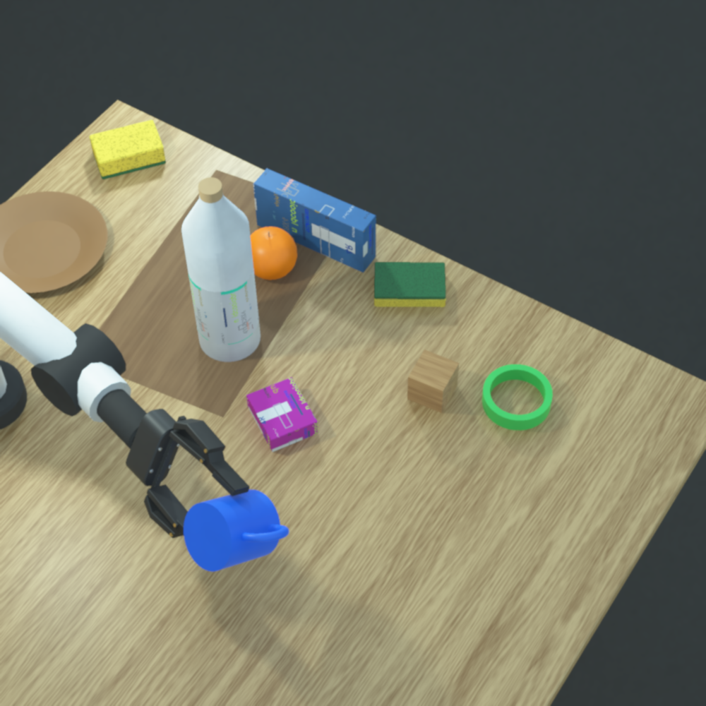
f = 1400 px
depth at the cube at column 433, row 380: 190cm
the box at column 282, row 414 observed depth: 189cm
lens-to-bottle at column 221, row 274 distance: 183cm
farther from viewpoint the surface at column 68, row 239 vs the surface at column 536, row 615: The surface at column 68, row 239
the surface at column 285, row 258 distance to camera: 203cm
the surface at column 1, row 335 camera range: 173cm
